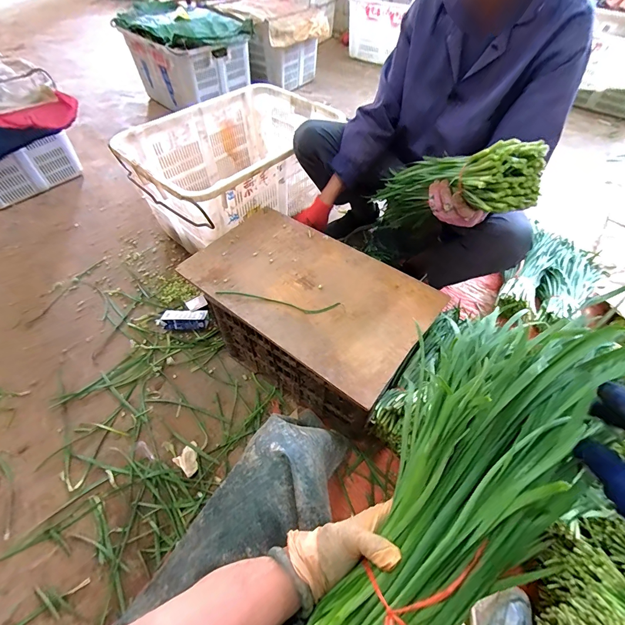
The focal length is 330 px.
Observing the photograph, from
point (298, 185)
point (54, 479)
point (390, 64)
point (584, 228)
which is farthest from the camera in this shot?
point (584, 228)

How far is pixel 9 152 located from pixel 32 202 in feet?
0.768

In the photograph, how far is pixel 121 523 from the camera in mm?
729

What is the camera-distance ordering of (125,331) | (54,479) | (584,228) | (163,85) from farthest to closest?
(163,85)
(584,228)
(125,331)
(54,479)

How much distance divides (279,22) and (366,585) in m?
2.777

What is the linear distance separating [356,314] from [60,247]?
1.181 metres

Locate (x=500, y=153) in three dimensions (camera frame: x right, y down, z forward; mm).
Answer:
(290, -246, 504)

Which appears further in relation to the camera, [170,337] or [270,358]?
[170,337]

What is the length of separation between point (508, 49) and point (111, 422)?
1.324 meters

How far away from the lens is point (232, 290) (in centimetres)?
76.0

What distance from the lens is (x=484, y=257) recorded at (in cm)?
76.4

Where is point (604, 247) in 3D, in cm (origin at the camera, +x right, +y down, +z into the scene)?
(115.4, -25.9, 129.4)

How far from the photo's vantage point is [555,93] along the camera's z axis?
0.735 metres

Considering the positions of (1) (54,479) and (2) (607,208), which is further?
(2) (607,208)

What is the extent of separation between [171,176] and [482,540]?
1375 millimetres

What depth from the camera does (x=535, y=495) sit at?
0.810ft

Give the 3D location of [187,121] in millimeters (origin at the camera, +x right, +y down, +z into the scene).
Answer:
(-452, -690, 1183)

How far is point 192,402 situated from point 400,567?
0.736 m

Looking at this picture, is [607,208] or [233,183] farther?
[607,208]

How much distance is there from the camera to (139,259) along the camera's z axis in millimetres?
1224

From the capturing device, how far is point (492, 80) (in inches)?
30.28

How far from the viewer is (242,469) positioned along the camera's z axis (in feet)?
1.333

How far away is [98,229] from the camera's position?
1.312 metres
